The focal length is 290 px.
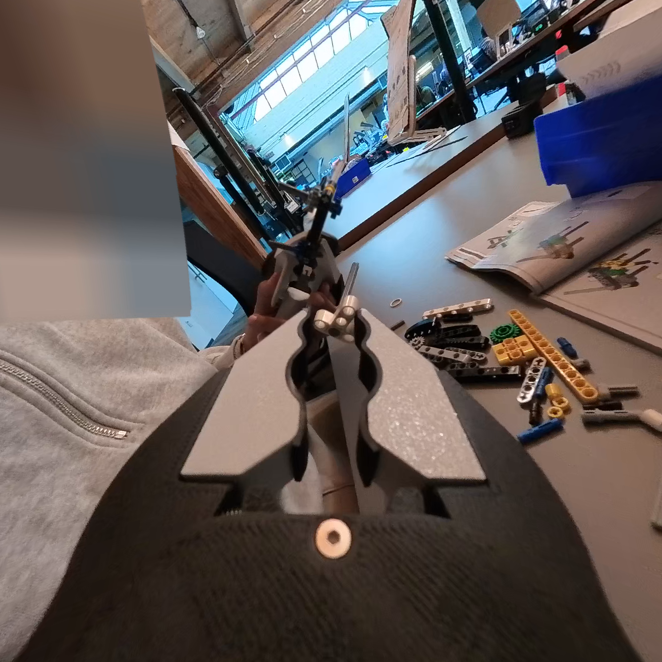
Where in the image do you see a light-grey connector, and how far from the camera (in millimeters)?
(336, 319), 141 millimeters

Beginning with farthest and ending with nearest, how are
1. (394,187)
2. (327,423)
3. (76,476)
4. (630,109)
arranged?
(394,187) → (327,423) → (630,109) → (76,476)

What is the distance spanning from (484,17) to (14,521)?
3.29 meters

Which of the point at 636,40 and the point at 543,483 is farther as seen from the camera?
the point at 636,40

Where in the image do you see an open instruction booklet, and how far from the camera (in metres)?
[575, 244], 0.239 metres

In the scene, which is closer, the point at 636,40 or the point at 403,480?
the point at 403,480

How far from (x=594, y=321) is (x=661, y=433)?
85 mm

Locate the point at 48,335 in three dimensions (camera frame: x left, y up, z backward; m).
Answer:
(0.196, -0.003, -0.206)

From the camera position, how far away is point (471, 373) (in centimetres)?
21.8

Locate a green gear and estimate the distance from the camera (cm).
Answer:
(503,331), 23.6 cm

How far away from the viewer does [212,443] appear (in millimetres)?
70

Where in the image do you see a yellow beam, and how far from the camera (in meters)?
[553, 359], 0.189 meters

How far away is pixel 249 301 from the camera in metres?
1.18

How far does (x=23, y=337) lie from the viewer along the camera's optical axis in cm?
19.1

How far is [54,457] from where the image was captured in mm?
166

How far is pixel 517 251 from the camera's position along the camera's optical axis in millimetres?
285

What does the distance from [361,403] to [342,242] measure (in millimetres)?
636

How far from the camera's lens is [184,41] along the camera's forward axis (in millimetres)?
4050

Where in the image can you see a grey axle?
[350,280]

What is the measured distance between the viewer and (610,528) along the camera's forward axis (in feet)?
0.40

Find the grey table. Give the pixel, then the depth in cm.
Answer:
(421, 259), 46.0 cm

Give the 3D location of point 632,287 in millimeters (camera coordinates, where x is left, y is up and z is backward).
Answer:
(-206, 30, -197)

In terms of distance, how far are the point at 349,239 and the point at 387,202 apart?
15.1 cm
